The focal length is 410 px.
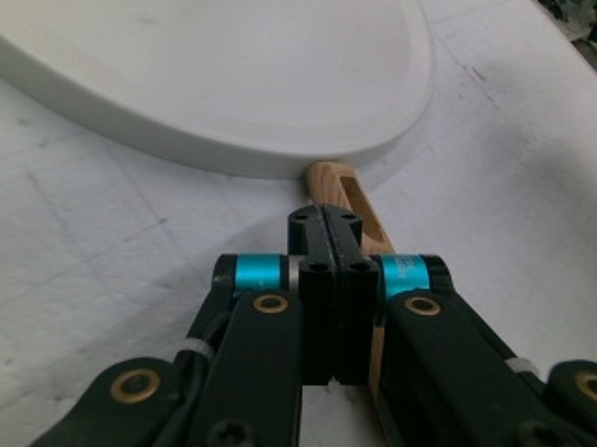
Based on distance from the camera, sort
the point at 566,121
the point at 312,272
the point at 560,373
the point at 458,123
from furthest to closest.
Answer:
the point at 566,121
the point at 458,123
the point at 312,272
the point at 560,373

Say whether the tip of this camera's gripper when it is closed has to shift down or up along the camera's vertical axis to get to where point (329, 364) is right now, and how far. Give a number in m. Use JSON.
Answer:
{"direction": "down", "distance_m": 0.020}

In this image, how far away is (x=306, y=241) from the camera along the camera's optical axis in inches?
3.43

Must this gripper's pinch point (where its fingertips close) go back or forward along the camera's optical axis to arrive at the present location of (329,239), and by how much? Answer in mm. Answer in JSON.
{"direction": "back", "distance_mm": 25}

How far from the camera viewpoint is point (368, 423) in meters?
0.106

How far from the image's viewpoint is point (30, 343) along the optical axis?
0.077 meters

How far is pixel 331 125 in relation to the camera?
0.434 ft

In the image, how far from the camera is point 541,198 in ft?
0.678

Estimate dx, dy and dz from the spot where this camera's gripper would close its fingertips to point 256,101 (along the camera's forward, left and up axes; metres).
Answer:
(0.007, 0.018, 0.044)

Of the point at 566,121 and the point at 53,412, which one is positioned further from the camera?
the point at 566,121

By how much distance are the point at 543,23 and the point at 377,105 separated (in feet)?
0.963

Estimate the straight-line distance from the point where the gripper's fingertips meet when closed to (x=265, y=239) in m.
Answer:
0.015

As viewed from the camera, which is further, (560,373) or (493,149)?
(493,149)

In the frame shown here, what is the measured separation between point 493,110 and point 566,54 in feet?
0.582

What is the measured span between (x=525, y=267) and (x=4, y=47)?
0.192 metres

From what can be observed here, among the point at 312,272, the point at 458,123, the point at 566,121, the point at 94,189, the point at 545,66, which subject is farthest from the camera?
the point at 545,66

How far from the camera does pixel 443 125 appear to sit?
19.0cm

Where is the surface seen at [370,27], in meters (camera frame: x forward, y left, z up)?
(0.174, -0.031, 0.084)

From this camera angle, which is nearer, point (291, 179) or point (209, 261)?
point (209, 261)

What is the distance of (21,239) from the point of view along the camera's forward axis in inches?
3.31

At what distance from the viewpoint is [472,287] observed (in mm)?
150

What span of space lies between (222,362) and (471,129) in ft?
0.611

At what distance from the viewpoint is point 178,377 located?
5.4 cm

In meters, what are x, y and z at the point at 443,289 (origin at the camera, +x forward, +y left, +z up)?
(0.081, -0.028, -0.013)

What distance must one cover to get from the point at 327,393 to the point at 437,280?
0.044m

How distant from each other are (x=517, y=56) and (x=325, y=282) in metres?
0.279

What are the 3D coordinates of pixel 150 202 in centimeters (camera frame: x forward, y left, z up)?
(10.3, 3.8, 0.6)
